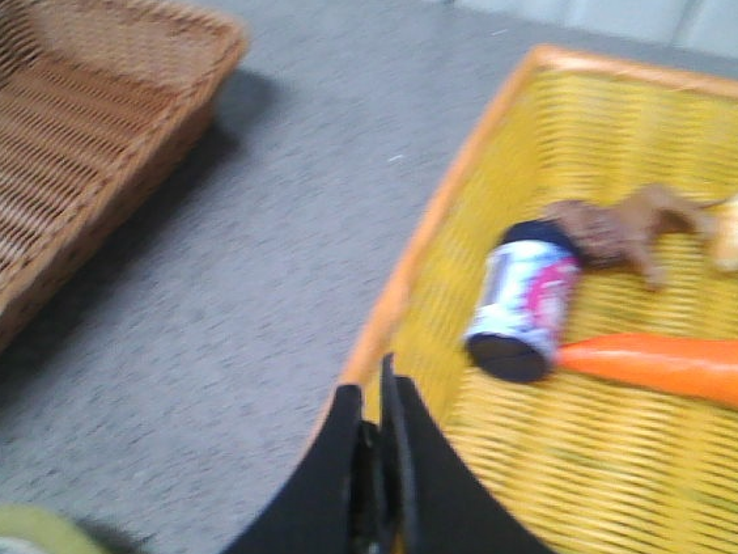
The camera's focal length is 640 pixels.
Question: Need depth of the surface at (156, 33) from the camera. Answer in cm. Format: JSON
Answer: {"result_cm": 47.3}

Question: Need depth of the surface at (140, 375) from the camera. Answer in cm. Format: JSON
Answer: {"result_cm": 36.8}

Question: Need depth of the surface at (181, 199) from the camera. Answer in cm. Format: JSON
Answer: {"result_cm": 44.6}

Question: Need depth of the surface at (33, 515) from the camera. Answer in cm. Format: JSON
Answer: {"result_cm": 28.2}

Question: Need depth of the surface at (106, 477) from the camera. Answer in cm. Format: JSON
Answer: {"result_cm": 33.7}

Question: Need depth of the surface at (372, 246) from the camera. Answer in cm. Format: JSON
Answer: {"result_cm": 41.6}

